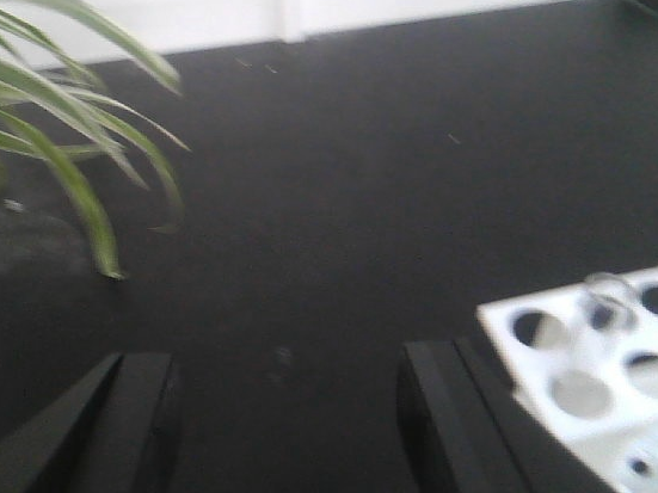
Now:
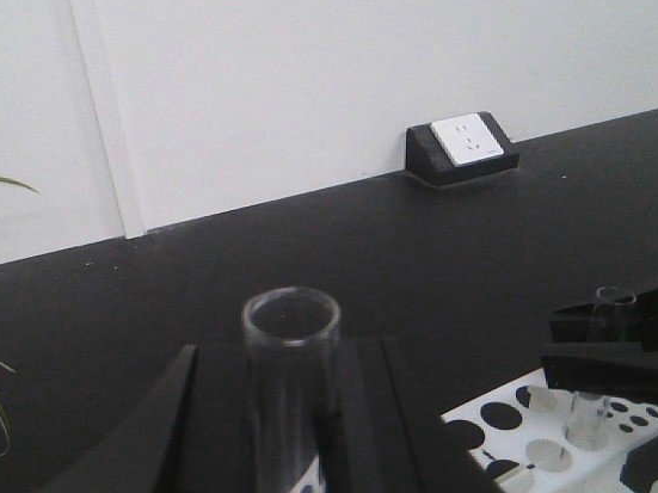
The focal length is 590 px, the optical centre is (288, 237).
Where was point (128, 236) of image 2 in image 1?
[287, 41]
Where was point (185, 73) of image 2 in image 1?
out of view
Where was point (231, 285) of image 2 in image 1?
[397, 103]
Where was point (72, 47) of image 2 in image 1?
out of view
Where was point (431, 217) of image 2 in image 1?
[650, 53]
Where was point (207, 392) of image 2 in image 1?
on the gripper
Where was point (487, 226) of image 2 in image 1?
out of view
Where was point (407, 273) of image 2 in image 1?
[614, 113]
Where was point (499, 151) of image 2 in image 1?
out of view
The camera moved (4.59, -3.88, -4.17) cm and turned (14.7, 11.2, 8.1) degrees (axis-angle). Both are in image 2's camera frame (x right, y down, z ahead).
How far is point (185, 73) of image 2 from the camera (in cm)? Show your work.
Same point in image 1: out of view, so can't triangulate
Estimated depth ≈ 74.2 cm
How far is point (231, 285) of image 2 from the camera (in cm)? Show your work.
Same point in image 1: (397, 103)
Lens distortion: small
Corrected for the turn = (397, 103) rotated by (-14.7, -11.2, -8.1) degrees = (270, 252)
Parallax in x = 270 - 231 = 39 px
Pixels from centre = 270 - 288 = -18 px
Depth = (focal length * move right - pixels from centre * move ahead) / parallax = (590 * 4.59 - (-18) * (-4.17)) / 39 = (2708.1 - 75.06) / 39 = 2633.04 / 39 = 67.5 cm
